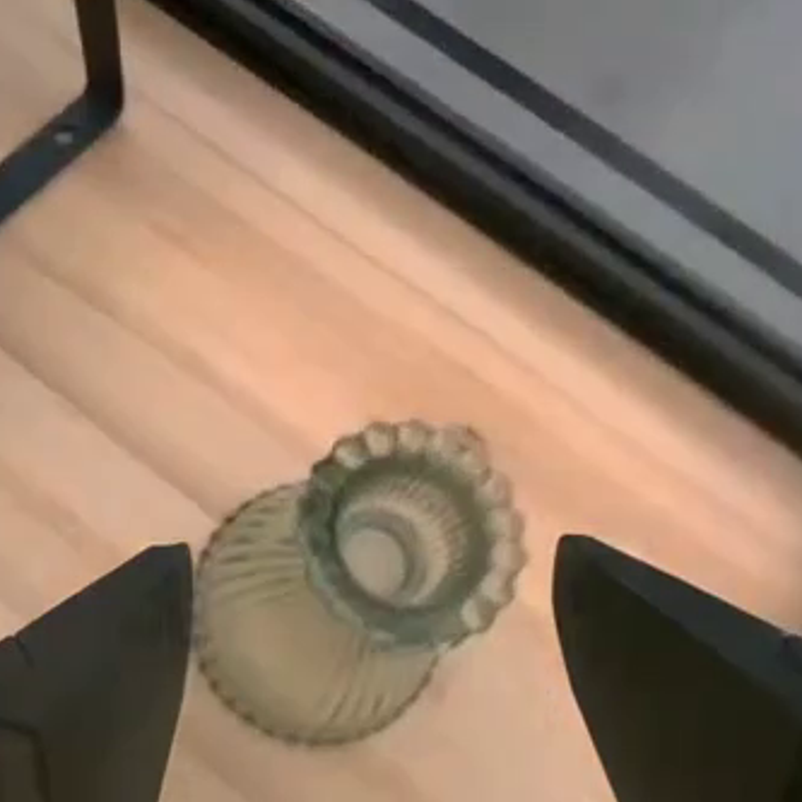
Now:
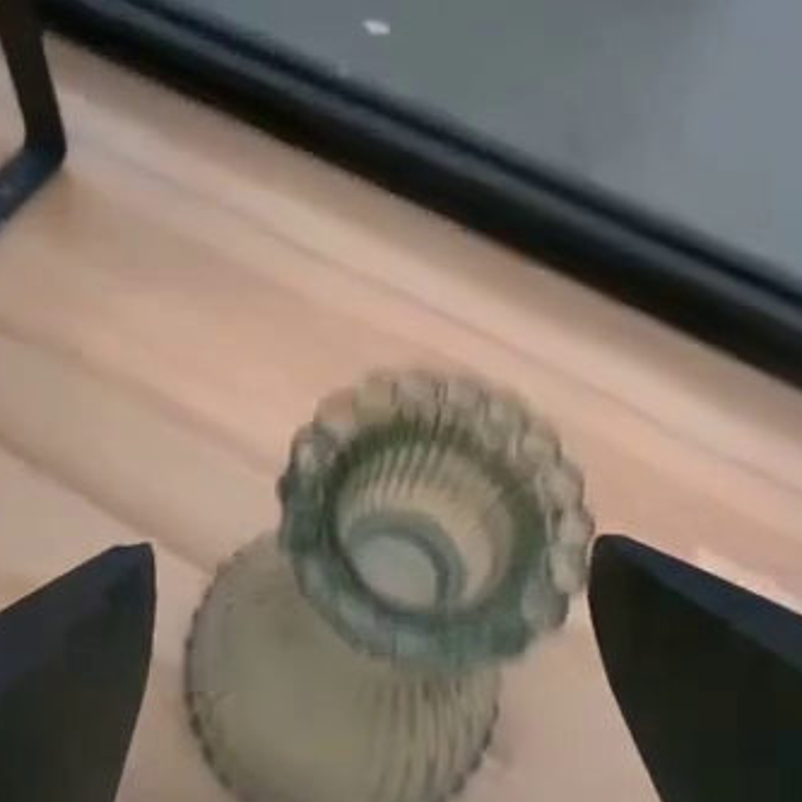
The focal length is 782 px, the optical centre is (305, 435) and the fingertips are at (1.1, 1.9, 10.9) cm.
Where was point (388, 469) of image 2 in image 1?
[381, 485]
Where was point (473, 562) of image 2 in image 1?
[433, 566]
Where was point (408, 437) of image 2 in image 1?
[400, 469]
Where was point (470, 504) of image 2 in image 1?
[440, 519]
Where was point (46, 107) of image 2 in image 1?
[109, 55]
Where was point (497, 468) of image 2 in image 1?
[463, 502]
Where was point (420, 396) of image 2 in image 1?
[413, 443]
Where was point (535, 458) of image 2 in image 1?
[490, 503]
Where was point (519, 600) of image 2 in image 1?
[460, 608]
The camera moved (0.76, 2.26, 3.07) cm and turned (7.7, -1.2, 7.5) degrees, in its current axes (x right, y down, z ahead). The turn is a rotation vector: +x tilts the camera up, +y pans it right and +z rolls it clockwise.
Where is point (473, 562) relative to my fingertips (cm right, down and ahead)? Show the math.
Same point in image 1: (433, 566)
Lens distortion: small
With the camera's turn undone = (433, 566) rotated by (-7.7, 1.2, -7.5) degrees = (478, 658)
Parallax in y = 658 − 562 = 96 px
Pixels from centre = 658 − 435 = 223 px
Depth = (focal length × move down − pixels from centre × move ahead) / parallax = (782 × 2.26 − 223 × 3.07) / 96 = (1767.32 − 684.61) / 96 = 1082.71 / 96 = 11.3 cm
Right of the camera = (x − centre x) × depth / focal length = (473 − 305) × 11.3 / 782 = 2.4 cm
Down from the camera = (y − centre y) × depth / focal length = (562 − 435) × 11.3 / 782 = 1.8 cm
From the fingertips = (right, down, depth) − fingertips = (2.4, 1.8, 11.3) − (1.1, 1.9, 10.9) = (1.3, -0.1, 0.4) cm
If I closed now, would that point be between the fingertips? yes
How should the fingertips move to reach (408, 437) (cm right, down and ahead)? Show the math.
Same point in image 1: (400, 469)
Lens distortion: small
With the camera's turn undone = (400, 469) rotated by (-7.7, 1.2, -7.5) degrees = (429, 561)
Parallax in y = 561 − 437 = 124 px
Pixels from centre = 561 − 435 = 126 px
Depth = (focal length × move down − pixels from centre × move ahead) / parallax = (782 × 2.26 − 126 × 3.07) / 124 = (1767.32 − 386.82) / 124 = 1380.5 / 124 = 11.1 cm
Right of the camera = (x − centre x) × depth / focal length = (408 − 305) × 11.1 / 782 = 1.5 cm
Down from the camera = (y − centre y) × depth / focal length = (437 − 435) × 11.1 / 782 = 0.0 cm
From the fingertips = (right, down, depth) − fingertips = (1.5, 0.0, 11.1) − (1.1, 1.9, 10.9) = (0.4, -1.9, 0.2) cm
If I closed now, would that point be between the fingertips? maybe
